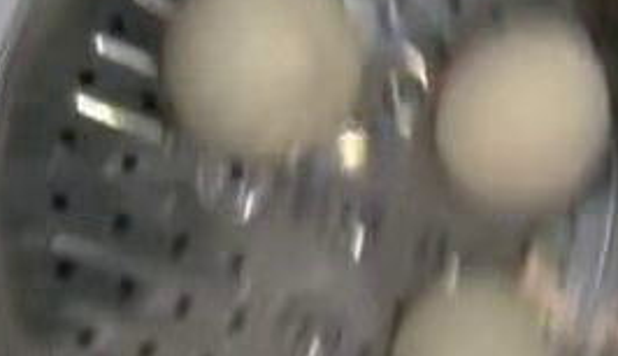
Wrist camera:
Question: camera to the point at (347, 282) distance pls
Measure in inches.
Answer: 13.0 in

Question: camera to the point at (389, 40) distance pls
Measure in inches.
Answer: 13.1 in

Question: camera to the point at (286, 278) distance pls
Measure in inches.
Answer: 12.6 in

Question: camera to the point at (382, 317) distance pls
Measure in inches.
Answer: 13.3 in

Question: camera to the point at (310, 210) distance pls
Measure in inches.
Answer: 12.7 in

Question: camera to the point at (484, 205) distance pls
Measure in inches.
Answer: 13.7 in

